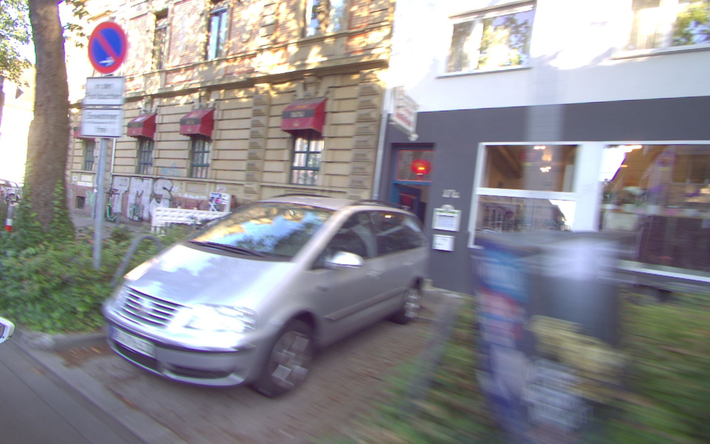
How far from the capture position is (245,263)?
297 cm

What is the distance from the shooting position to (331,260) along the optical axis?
3.47 metres

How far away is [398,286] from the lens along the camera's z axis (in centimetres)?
478

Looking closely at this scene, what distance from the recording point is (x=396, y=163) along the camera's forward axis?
9107 millimetres

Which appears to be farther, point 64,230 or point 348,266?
point 64,230

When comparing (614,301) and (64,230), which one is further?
(64,230)

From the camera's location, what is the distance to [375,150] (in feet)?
29.4

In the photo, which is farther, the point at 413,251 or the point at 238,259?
the point at 413,251

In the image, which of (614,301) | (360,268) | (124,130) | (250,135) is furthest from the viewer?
(250,135)

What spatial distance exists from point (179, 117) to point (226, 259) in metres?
12.4

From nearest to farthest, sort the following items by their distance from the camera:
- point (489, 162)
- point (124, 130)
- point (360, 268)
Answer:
point (360, 268) < point (124, 130) < point (489, 162)

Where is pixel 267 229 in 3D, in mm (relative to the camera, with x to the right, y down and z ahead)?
(-898, -21, 3669)

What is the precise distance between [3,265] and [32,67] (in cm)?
255

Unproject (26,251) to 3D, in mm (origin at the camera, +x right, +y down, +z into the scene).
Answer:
(-4335, 246, 4795)

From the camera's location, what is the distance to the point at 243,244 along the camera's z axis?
3568 millimetres

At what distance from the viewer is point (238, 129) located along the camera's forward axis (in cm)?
1176

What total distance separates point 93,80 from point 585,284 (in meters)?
5.07

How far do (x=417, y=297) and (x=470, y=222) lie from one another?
2.88 metres

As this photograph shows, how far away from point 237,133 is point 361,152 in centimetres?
490

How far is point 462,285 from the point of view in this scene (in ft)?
25.7

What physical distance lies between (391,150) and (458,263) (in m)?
3.10

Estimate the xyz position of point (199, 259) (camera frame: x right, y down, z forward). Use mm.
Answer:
(-1363, 226, 3155)

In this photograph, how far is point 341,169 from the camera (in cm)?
951
